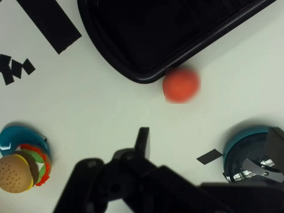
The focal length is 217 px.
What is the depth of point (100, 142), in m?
0.385
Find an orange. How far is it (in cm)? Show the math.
Pixel: (181, 86)
Opposite edges: (162, 85), (200, 85)
Size in pixels = 200 − 162 = 38 px
Actual size ≈ 5.2 cm
Distance = focal length × actual size / size in pixels = 217 × 5.2 / 38 = 29.7 cm
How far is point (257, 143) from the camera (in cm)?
31.7
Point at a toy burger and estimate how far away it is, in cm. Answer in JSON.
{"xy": [15, 174], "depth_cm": 34.3}
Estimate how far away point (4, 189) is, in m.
0.352
